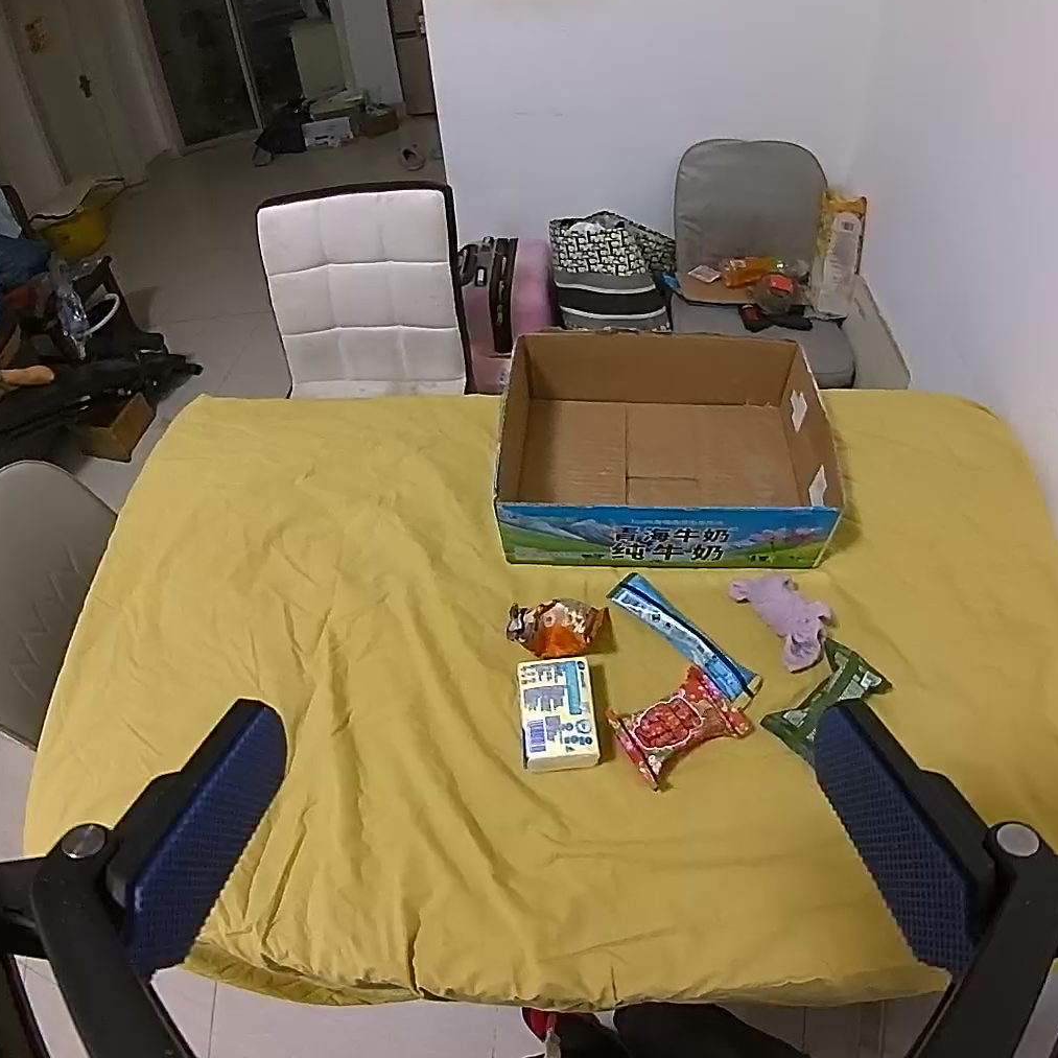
1. Say someone nudges the white chair @ [361, 291] straight toward the middle of the picture. Would it slide right or left?
Right.
2. After turning the image a quarter turn clockwise, would the blue stick packet @ [680, 636] sit above or below the grey chair @ [12, 577]?
Below.
